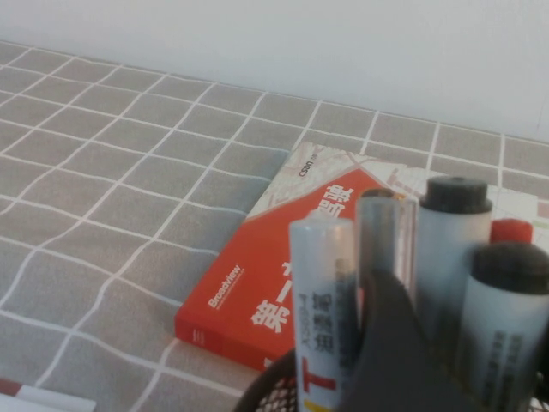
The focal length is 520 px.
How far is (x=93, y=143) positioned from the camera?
1.271 ft

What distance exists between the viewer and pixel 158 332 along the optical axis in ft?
0.835

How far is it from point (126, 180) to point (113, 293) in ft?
0.337

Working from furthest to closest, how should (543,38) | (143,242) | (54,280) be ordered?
(543,38)
(143,242)
(54,280)

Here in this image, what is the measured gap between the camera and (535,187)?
14.14 inches

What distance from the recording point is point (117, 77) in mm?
471

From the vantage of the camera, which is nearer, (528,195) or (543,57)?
(528,195)

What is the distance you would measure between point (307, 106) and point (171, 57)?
136 mm

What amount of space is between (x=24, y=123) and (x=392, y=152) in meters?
0.284

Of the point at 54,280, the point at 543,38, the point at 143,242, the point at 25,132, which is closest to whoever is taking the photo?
the point at 54,280

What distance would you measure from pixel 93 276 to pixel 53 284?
0.020 meters

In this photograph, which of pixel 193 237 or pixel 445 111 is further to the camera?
pixel 445 111

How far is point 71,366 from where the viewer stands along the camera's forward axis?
0.240 meters

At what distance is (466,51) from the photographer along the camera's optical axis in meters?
0.390

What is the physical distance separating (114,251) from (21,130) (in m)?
0.165

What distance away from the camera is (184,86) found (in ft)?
1.514

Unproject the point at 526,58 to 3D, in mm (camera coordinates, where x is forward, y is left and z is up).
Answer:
(379, -188, 111)

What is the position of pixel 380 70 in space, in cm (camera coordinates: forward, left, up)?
(42.0, -9.1, 11.4)

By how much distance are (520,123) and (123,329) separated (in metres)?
0.337

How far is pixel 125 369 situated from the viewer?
9.42 inches

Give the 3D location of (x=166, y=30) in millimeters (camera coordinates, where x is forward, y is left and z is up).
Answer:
(459, 89, 160)

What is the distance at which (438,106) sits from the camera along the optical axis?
423 millimetres

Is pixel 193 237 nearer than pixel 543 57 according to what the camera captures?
Yes
